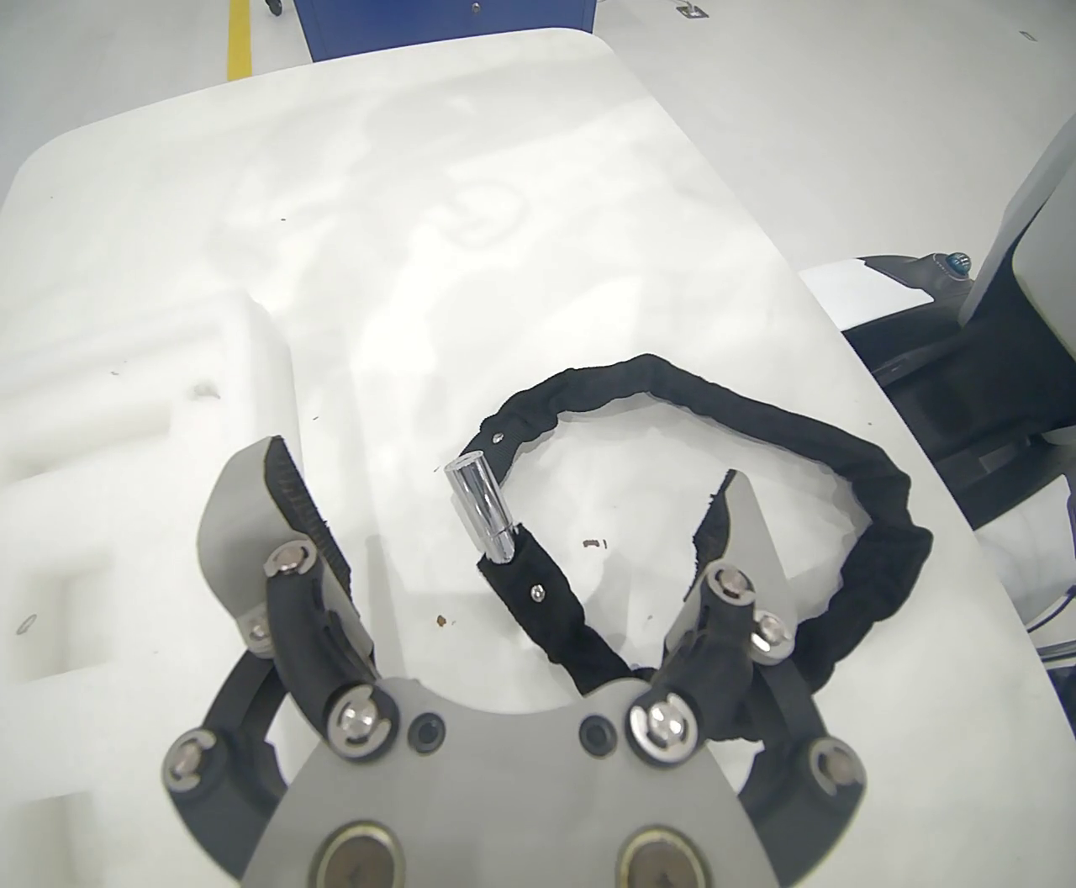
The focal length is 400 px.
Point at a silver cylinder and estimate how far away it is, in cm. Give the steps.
Pixel: (468, 473)
Edges: (461, 455), (510, 560)
Size in the image = √((510 - 461)² + (560 - 455)²) = 116 px
Physical size ≈ 5.0 cm
Depth = focal length × physical size / size in the image = 400 × 5.0 / 116 = 17.2 cm
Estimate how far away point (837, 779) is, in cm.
6.2
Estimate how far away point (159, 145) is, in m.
0.33
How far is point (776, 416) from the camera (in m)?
0.21
